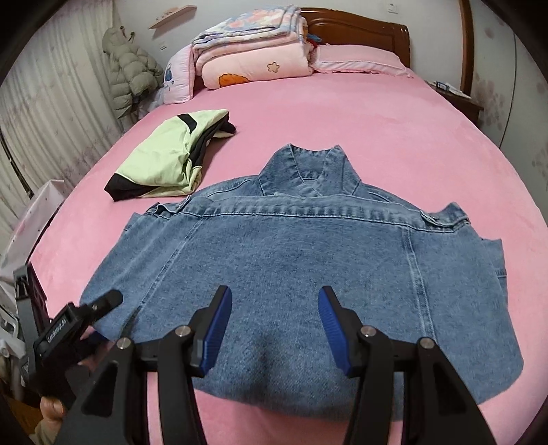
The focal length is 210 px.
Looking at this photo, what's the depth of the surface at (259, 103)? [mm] approximately 632 millimeters
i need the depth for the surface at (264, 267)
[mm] approximately 222 millimeters
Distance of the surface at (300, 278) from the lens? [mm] approximately 209 millimeters
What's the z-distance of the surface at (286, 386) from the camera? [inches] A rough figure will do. approximately 6 inches
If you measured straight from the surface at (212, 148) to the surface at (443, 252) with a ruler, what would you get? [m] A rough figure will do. approximately 0.49 meters
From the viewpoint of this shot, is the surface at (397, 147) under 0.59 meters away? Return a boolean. true
